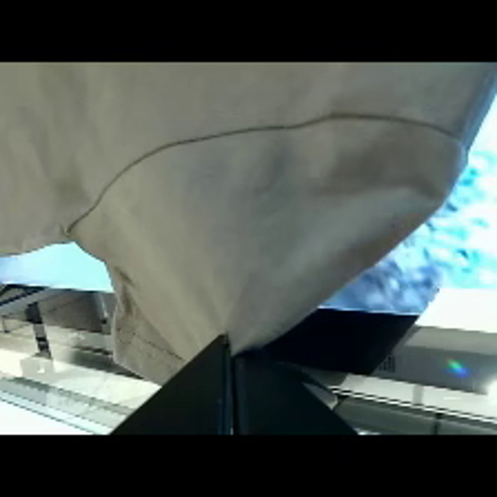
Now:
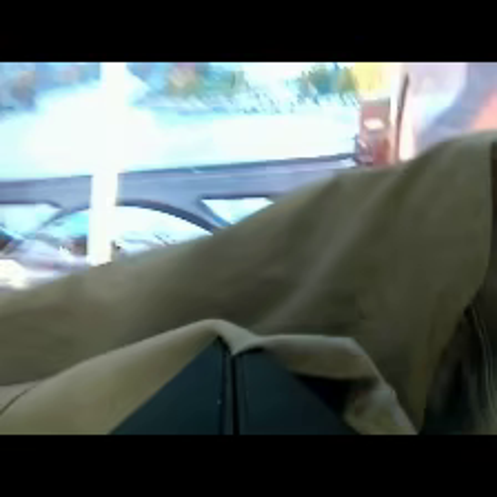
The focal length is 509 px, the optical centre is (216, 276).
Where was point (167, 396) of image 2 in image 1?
on the gripper
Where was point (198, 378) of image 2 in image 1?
on the gripper
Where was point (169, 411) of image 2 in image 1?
on the gripper
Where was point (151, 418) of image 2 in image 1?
on the gripper
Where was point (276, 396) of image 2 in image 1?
on the gripper
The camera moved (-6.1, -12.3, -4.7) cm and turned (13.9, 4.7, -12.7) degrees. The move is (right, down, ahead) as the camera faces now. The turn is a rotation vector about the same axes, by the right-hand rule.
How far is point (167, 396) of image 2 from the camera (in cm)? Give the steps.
In image 1: it moves with the camera, so can't triangulate
Estimated depth ≈ 11.7 cm
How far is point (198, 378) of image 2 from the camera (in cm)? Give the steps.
In image 1: it moves with the camera, so can't triangulate
Estimated depth ≈ 12.8 cm
